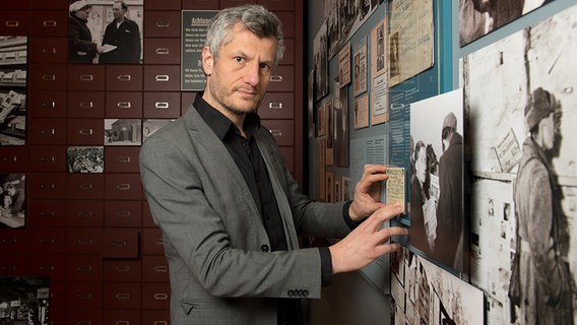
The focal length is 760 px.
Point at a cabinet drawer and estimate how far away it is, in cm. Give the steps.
Location: (48, 266)
Endpoints: (28, 262), (65, 271)
Span in pixels = sqrt((65 - 28)**2 + (271 - 262)**2) = 38 px
True span ~ 18.6 cm
Distance from the camera = focal length * true span / span in pixels = 760 * 18.6 / 38 = 372.0 cm
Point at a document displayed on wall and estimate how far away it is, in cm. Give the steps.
Location: (193, 48)
Endpoints: (190, 89), (196, 10)
Span in pixels = sqrt((196 - 190)**2 + (89 - 10)**2) = 79 px
True span ~ 39.6 cm
Distance from the camera = focal length * true span / span in pixels = 760 * 39.6 / 79 = 381.0 cm
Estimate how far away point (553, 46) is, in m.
1.421
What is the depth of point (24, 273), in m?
3.759
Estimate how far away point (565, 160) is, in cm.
140.5
